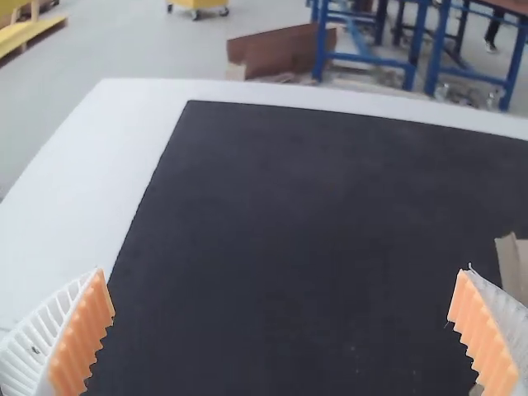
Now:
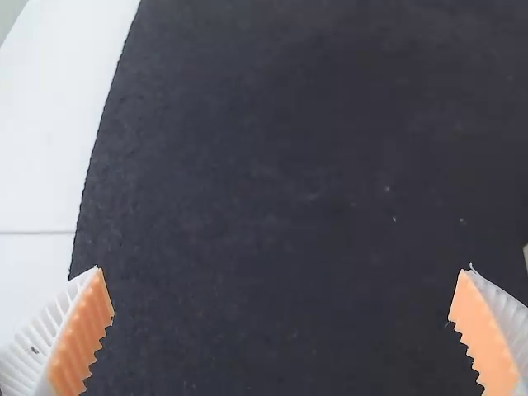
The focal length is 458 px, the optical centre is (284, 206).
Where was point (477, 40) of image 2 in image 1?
[448, 227]
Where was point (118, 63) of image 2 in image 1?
[133, 217]
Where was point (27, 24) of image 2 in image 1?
[49, 155]
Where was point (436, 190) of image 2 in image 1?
[398, 352]
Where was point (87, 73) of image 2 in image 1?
[104, 219]
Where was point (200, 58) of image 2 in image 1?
[205, 228]
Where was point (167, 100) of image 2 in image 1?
[174, 259]
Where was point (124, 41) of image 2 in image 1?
[140, 199]
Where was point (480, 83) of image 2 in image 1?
[446, 265]
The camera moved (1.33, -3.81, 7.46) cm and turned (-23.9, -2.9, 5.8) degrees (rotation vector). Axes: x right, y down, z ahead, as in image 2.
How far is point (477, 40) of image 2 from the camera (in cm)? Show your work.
Same point in image 1: (448, 227)
Lens distortion: too large to triangulate
Depth by eye ≈ 51.1 cm
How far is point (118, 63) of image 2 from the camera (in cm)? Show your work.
Same point in image 1: (133, 217)
Lens distortion: too large to triangulate
Depth by eye ≈ 49.6 cm
